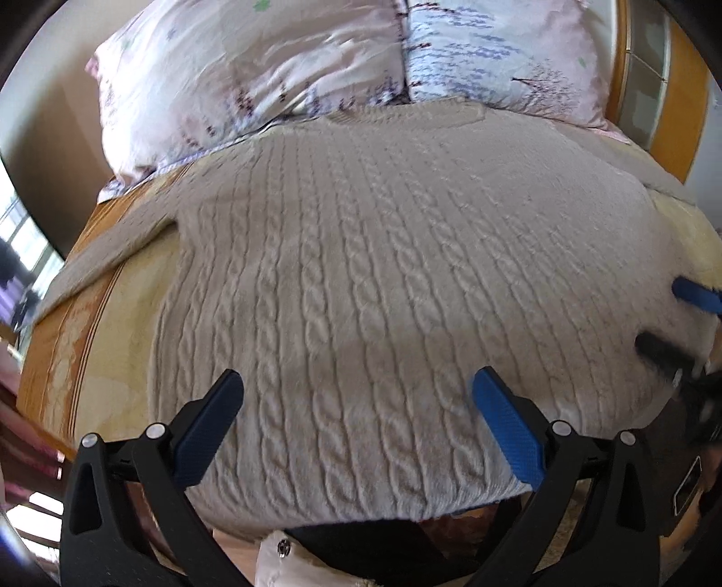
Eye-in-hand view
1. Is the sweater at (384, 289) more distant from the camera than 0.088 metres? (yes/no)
Yes.
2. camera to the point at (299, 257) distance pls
0.164 metres.
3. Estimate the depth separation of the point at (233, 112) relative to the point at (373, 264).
0.142 metres.
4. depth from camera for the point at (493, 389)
0.090 metres.
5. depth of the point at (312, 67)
0.278 metres.
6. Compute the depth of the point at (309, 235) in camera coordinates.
0.175 metres.
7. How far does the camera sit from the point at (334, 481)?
0.094 metres.
